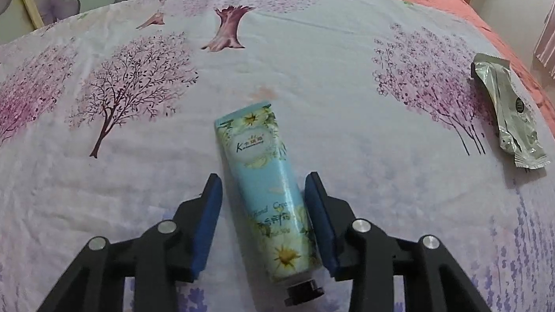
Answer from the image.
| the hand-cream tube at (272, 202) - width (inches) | 1.0 |
